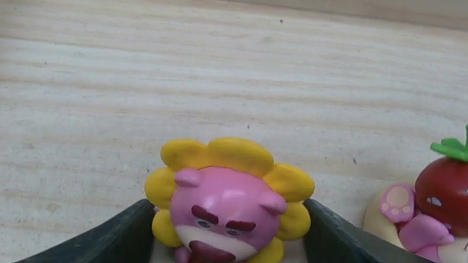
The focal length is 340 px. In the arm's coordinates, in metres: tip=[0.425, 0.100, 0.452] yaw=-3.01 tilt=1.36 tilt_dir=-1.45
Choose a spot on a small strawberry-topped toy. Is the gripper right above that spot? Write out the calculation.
Small strawberry-topped toy: at (443, 216)
Going straight down, the gripper lands at: (225, 204)
Gap right in the image ≈ 0.076 m
Gap up in the image ≈ -0.016 m
Image right, in the arm's axes = (cos(yaw), sin(yaw)) = (cos(-3.01), sin(-3.01)) = (-0.991, -0.131)
Image up, in the arm's axes = (-sin(yaw), cos(yaw)) = (0.131, -0.991)
Move = gap right · image right + gap up · image up = 0.076 · (-0.991, -0.131) + (-0.016) · (0.131, -0.991) = (-0.077, 0.006) m
New position = tip + move = (0.425, 0.100) + (-0.077, 0.006) = (0.348, 0.106) m
Distance to move = √((-0.077)² + 0.006²) = 0.077 m
Lined up (within 0.02 m)? 0.077 ≥ 0.02, so no
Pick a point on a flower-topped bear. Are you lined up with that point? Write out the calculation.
Flower-topped bear: at (230, 205)
Going straight down, the gripper lands at: (225, 204)
Gap right in the image ≈ 0.001 m
Gap up in the image ≈ -0.017 m
Image right, in the arm's axes = (cos(yaw), sin(yaw)) = (cos(-3.01), sin(-3.01)) = (-0.991, -0.131)
Image up, in the arm's axes = (-sin(yaw), cos(yaw)) = (0.131, -0.991)
Move = gap right · image right + gap up · image up = 0.001 · (-0.991, -0.131) + (-0.017) · (0.131, -0.991) = (-0.003, 0.017) m
New position = tip + move = (0.425, 0.100) + (-0.003, 0.017) = (0.422, 0.117) m
Distance to move = √((-0.003)² + 0.017²) = 0.017 m
Lined up (within 0.02 m)? 0.017 < 0.02, so yes
